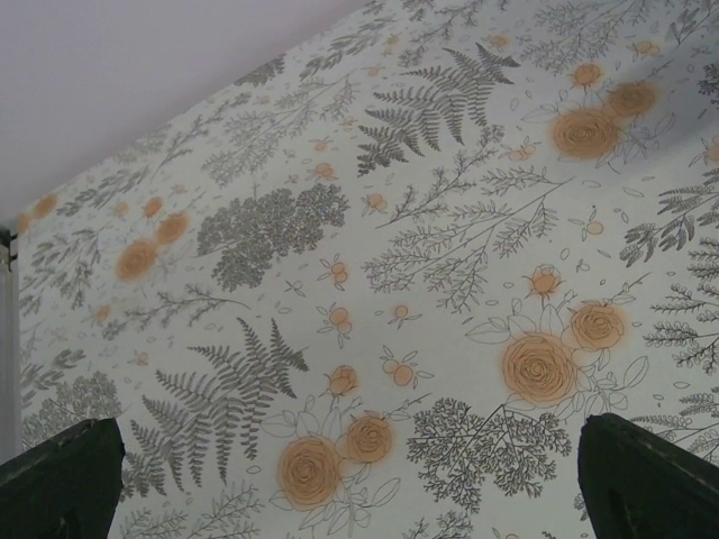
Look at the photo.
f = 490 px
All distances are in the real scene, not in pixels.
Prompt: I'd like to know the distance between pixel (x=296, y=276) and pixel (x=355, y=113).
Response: about 15.7 centimeters

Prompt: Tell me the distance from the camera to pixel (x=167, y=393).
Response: about 33.9 centimeters

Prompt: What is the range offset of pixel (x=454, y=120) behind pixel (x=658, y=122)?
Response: about 5.0 centimeters

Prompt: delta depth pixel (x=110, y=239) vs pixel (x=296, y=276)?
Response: about 7.6 centimeters

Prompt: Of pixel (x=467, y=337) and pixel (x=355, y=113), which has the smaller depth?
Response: pixel (x=467, y=337)

